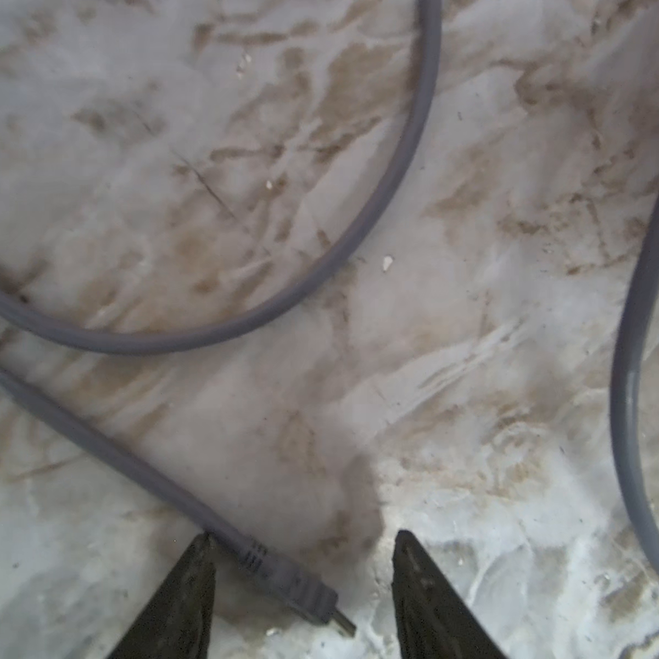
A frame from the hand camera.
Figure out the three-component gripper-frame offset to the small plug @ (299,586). Should be 0.1 centimetres to the left, 1.1 centimetres down and 0.1 centimetres back.
